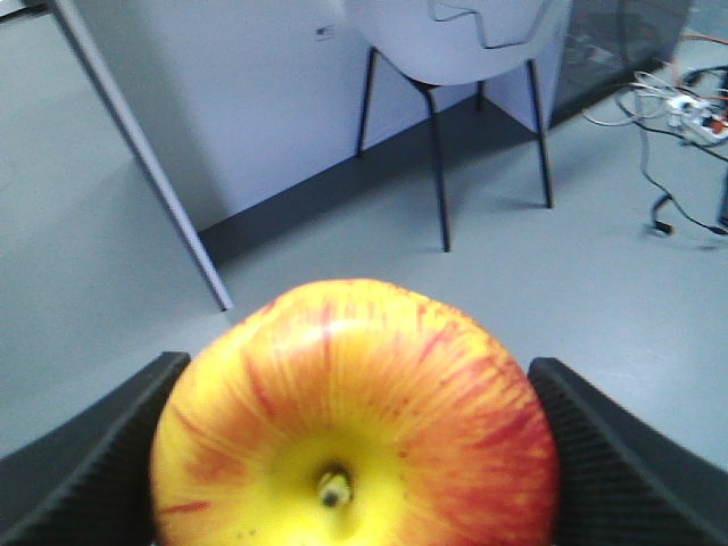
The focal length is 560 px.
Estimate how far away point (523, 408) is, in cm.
9.4
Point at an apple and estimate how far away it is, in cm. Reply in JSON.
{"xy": [354, 421], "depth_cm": 9.2}
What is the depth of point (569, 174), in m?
1.755
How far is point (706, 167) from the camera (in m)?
1.708
